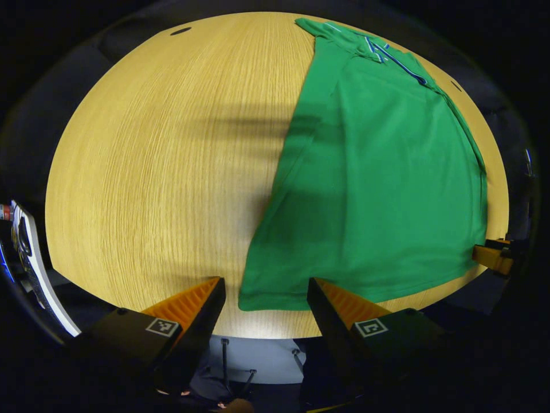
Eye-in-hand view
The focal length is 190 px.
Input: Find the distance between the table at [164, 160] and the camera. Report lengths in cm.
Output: Looks like 14.6 cm.
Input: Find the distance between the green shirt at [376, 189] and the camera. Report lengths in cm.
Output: Looks like 15.2 cm.
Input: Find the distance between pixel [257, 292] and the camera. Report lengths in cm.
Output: Looks like 14.6 cm.
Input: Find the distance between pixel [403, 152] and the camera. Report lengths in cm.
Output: Looks like 15.7 cm.
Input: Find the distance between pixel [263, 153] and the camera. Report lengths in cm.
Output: Looks like 15.1 cm.
